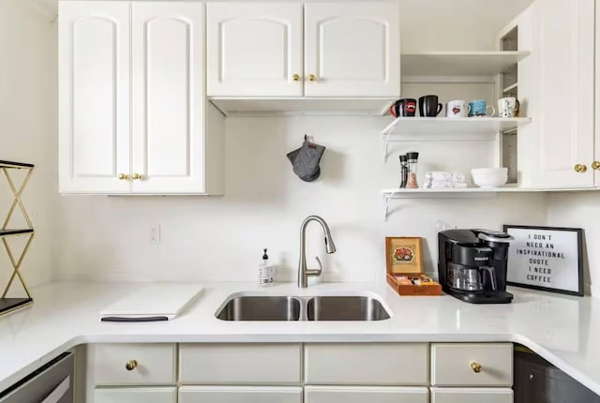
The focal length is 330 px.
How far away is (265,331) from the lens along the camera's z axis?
3.94 feet

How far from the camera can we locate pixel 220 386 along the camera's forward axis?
1217mm

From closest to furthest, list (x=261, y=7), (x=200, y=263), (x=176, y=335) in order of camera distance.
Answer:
(x=176, y=335), (x=261, y=7), (x=200, y=263)

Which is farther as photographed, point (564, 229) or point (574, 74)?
point (564, 229)

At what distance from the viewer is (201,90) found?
1.54 metres

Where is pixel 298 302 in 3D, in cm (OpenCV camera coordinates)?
(-1, 51, 167)

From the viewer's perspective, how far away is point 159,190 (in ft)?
5.05

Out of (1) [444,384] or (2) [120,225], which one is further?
(2) [120,225]

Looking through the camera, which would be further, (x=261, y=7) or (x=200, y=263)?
(x=200, y=263)

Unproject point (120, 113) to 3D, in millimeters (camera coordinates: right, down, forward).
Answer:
(-830, -405, 1537)

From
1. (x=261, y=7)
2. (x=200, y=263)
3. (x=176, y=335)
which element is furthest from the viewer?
(x=200, y=263)

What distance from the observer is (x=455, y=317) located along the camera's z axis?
1319 mm

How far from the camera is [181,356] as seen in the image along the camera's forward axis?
47.6 inches

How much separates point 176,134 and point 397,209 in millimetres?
1228

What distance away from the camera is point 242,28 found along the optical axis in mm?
1536

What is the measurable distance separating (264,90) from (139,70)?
0.58 m

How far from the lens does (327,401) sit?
47.5 inches

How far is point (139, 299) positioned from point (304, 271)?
80 centimetres

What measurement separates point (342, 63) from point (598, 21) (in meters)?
0.97

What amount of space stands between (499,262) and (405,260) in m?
0.46

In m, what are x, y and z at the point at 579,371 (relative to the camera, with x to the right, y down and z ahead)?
(0.76, 0.46, 0.91)

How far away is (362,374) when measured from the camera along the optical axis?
1204 millimetres

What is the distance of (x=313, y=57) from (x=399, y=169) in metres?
0.77
